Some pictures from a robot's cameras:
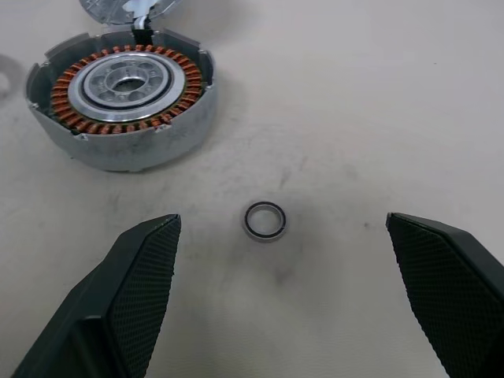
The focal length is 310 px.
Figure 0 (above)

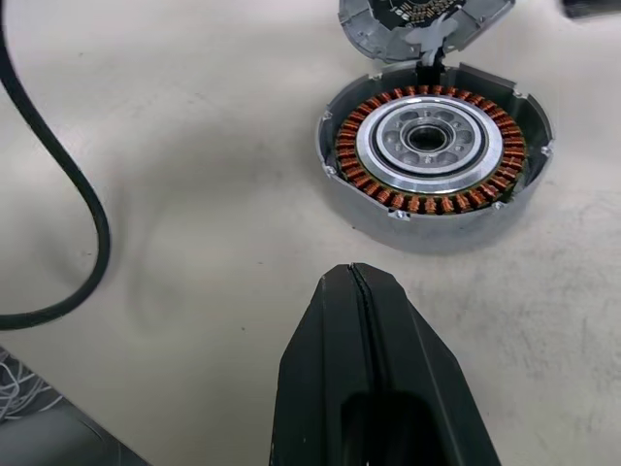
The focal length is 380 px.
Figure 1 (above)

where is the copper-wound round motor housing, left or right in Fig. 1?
right
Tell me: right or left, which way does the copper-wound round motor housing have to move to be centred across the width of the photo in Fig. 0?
right
